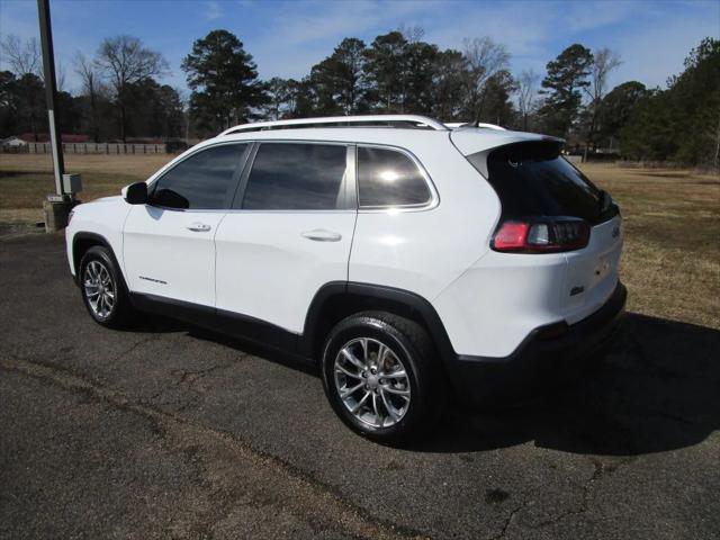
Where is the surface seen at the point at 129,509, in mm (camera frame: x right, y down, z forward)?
(-1045, 1086, 2529)

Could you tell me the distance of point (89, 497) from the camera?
2.60 meters

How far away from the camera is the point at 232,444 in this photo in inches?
121

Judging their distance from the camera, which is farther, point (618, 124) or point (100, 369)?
point (618, 124)

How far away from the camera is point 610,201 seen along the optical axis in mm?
3520

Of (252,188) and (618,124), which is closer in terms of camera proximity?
(252,188)

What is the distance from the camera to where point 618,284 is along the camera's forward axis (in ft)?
11.4

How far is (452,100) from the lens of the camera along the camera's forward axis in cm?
6819

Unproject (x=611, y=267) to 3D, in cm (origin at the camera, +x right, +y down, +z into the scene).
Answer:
(146, -2, 323)

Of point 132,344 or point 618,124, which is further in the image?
point 618,124

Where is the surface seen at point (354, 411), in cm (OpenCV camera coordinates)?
(-3, 80, 317)

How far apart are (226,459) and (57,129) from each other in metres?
9.68

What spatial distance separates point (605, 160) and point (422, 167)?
76175 millimetres

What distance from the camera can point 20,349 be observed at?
4.44 metres

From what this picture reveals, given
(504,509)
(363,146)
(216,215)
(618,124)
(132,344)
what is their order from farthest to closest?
(618,124)
(132,344)
(216,215)
(363,146)
(504,509)

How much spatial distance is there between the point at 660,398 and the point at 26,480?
3.78 meters

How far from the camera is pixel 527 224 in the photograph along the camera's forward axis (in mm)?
2662

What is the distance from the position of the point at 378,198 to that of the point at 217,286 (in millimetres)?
1399

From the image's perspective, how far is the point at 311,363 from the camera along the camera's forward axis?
11.3ft

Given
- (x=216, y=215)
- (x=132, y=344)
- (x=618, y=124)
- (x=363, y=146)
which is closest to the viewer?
(x=363, y=146)

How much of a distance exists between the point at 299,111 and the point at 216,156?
78152 mm

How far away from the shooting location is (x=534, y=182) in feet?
9.49

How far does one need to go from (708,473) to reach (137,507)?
2840mm
